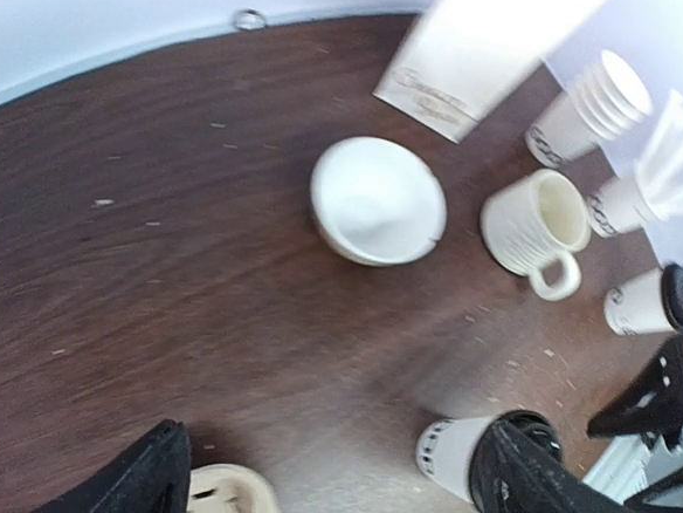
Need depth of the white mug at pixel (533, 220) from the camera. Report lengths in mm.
358 mm

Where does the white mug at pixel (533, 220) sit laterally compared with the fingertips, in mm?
Right by 197 mm

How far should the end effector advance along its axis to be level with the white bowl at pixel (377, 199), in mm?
306 mm

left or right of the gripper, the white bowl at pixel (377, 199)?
Right

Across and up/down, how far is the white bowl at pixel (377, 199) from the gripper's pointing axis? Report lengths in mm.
Right by 40 mm / down by 33 mm

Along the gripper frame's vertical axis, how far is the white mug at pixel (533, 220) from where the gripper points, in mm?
Down by 40 mm

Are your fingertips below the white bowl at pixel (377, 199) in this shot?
Yes

